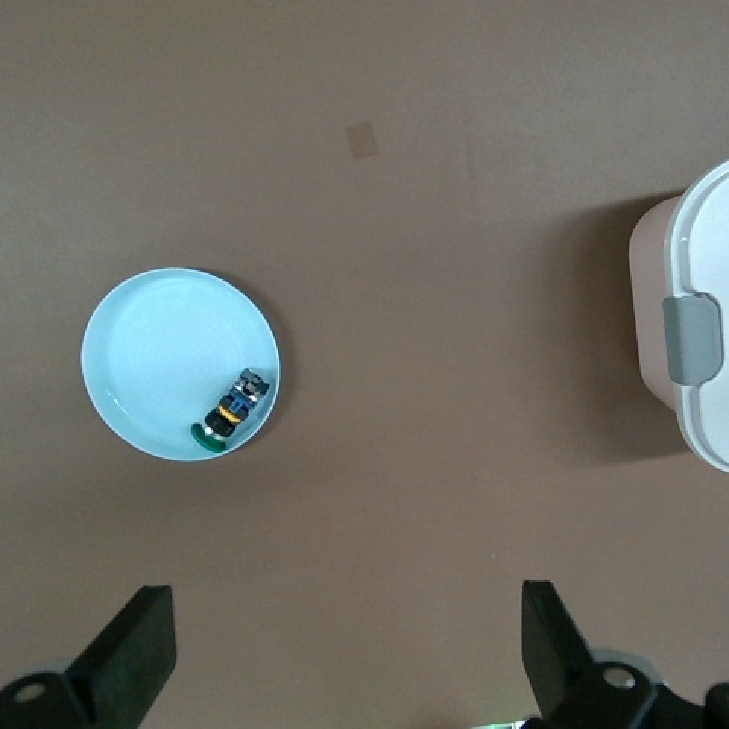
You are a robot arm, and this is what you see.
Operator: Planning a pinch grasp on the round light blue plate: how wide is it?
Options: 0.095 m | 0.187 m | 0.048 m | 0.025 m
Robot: 0.187 m
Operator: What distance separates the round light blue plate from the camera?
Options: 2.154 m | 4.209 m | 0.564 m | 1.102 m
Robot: 0.564 m
